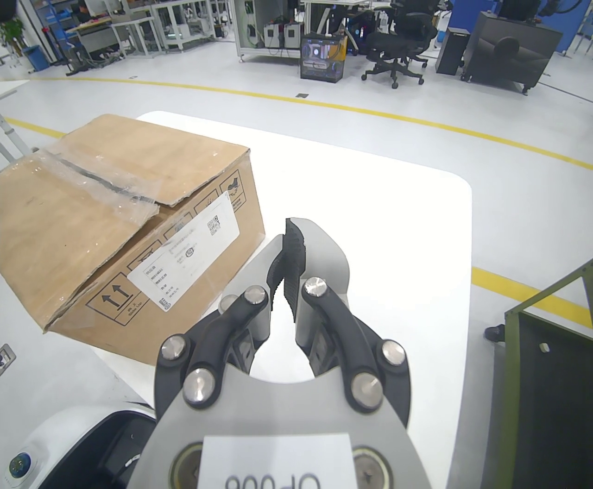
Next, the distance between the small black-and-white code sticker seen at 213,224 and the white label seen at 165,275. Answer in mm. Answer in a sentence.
The distance is about 72 mm.
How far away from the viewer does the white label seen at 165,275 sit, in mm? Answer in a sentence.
It's roughly 219 mm from the lens.
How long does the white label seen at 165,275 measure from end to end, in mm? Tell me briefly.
Somewhere around 126 mm.
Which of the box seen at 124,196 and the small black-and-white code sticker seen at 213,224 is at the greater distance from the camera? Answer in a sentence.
The small black-and-white code sticker is deeper.
